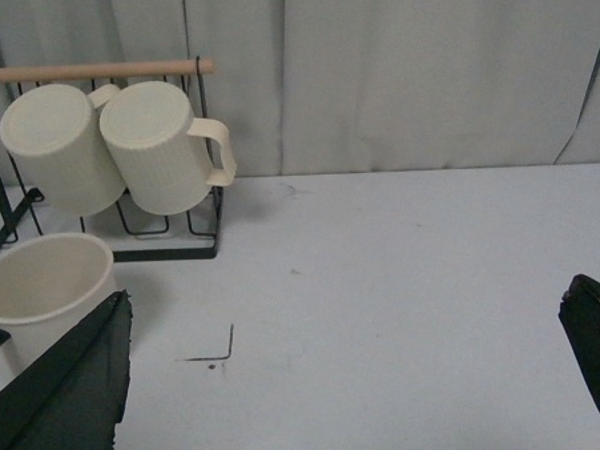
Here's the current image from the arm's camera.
How far to the left or right of where the gripper is pointing is the cup seen at (153, 135) in inches? No need to be exact.
Left by 4 inches.
Can you tell how far the cup seen at (153, 135) is from the camera in inches? No need to be exact.
16 inches.
